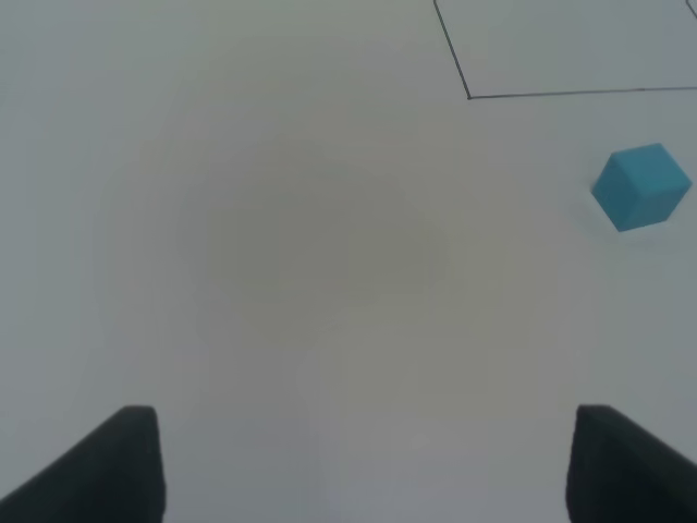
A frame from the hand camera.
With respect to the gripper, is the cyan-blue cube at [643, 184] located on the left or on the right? right
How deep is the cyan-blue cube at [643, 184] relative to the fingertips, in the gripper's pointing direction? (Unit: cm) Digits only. 32.0
